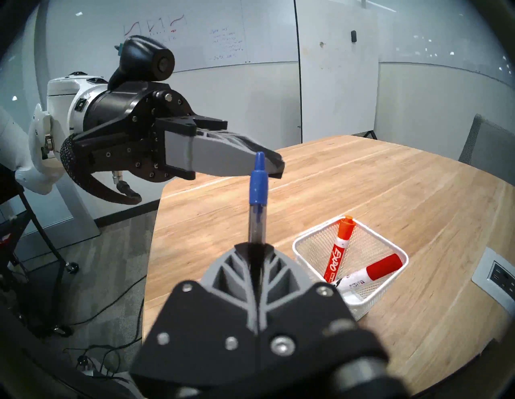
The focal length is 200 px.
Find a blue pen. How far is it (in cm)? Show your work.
Location: (258, 201)
Opposite edges: (256, 243), (260, 151)
Span in the image = sqrt((260 - 256)^2 + (243 - 151)^2) = 92 px
True span ≈ 5.3 cm
Depth = focal length * true span / span in the image = 200 * 5.3 / 92 = 11.5 cm
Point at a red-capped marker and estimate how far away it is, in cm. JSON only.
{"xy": [376, 270], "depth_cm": 19.5}
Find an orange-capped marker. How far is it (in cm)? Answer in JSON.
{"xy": [341, 245], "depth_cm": 23.9}
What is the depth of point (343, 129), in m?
2.331
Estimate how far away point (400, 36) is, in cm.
180.4
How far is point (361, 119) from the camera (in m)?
2.385
